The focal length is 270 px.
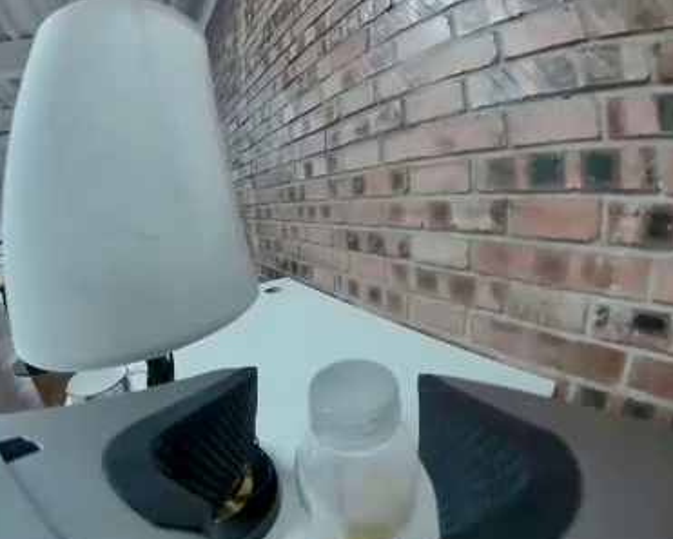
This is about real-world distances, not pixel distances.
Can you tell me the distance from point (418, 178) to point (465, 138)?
10.6 cm

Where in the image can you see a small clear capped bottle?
(356,481)

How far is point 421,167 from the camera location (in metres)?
0.429

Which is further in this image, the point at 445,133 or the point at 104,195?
the point at 445,133

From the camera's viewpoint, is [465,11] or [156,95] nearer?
[156,95]

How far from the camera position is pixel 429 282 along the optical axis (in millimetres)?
472

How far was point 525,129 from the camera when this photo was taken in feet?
0.927

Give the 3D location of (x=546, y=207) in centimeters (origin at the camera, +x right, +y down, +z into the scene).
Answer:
(26.6, -7.3, 28.9)

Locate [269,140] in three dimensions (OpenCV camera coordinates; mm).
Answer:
(-234, -444, 870)

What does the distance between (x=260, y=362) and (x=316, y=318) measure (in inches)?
7.31

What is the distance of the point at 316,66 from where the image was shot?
580 mm

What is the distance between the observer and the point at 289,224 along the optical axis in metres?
0.860

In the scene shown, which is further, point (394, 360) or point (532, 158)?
point (394, 360)

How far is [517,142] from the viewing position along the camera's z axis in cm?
29.5

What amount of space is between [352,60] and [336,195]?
304 mm

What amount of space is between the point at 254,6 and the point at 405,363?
1328 millimetres

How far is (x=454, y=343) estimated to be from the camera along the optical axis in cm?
45.2

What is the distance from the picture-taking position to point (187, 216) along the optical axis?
0.373 feet
